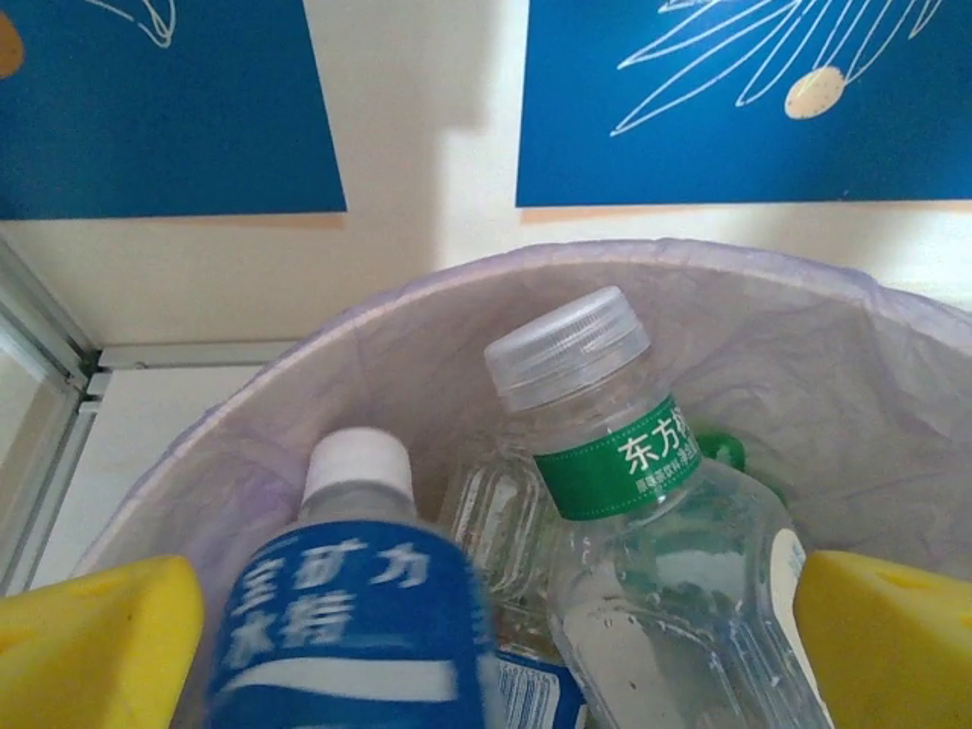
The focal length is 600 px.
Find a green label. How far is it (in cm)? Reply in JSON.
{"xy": [623, 471], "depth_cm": 13.9}
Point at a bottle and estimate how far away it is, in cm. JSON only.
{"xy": [679, 555], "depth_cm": 13.6}
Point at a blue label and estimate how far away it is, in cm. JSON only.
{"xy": [541, 691], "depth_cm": 16.2}
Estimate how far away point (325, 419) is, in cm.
18.7
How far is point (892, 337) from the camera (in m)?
0.162
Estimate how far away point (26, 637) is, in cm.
6.9
